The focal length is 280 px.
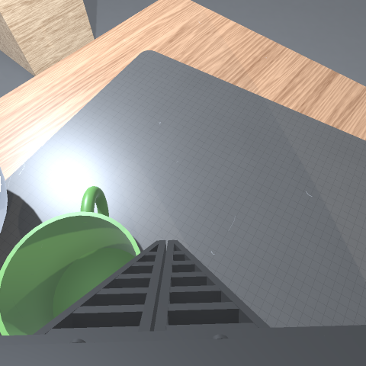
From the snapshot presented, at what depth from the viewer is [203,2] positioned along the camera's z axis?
1.818 m

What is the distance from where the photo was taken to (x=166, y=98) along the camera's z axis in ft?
1.219

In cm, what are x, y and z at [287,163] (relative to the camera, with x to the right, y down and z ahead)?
(12.0, -2.2, 32.4)

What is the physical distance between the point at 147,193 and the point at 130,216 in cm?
3.0

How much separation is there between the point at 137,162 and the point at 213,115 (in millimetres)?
116

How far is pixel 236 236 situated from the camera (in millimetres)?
282

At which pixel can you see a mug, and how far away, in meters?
(59,265), 0.248 meters

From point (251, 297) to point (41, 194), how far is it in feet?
0.781

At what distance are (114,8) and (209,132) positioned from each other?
1823 mm

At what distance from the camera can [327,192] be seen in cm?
30.6

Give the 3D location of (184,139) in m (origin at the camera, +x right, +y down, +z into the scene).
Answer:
(0.002, -0.053, 0.340)

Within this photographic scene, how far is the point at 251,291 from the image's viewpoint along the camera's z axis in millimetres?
257

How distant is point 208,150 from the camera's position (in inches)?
13.07

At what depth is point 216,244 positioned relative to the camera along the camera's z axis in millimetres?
278

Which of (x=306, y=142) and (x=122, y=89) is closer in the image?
(x=306, y=142)

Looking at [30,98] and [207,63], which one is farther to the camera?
[207,63]

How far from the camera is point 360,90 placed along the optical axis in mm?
381
